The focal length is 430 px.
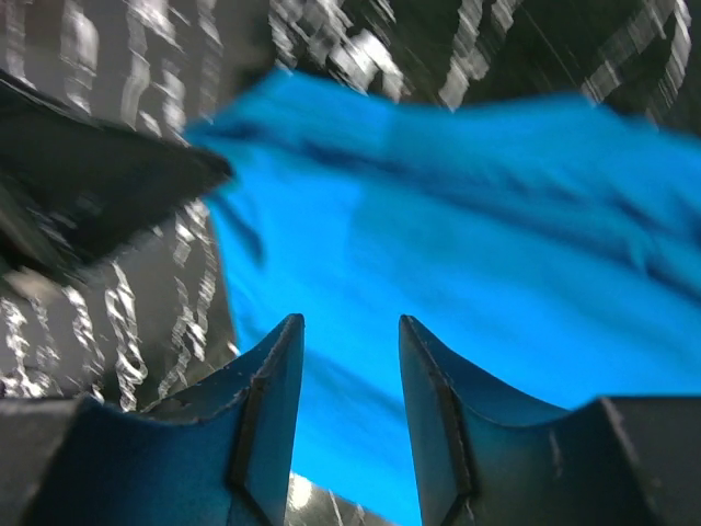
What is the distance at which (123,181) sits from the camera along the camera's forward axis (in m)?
0.165

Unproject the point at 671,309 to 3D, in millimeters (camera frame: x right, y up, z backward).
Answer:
(113, -15, -151)

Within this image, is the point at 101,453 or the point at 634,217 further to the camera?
the point at 634,217

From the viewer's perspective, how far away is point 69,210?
0.155 metres

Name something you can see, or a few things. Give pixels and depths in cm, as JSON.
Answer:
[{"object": "cloth", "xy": [493, 241], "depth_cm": 17.2}]

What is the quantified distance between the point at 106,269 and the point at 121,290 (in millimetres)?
19

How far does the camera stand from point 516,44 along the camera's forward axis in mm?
170

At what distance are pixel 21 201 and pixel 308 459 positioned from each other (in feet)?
0.630

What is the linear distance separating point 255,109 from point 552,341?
17.6 cm

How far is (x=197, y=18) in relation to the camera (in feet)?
0.725

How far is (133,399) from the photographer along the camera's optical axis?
0.351 metres

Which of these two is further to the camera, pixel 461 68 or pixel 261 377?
pixel 461 68

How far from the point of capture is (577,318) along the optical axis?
167mm

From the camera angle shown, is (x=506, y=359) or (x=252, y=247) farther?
(x=252, y=247)

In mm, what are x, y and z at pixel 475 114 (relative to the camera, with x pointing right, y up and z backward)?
(51, 65, -182)

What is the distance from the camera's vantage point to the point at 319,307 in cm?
21.0

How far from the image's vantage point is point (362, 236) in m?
0.189

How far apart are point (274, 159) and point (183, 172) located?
0.143 ft
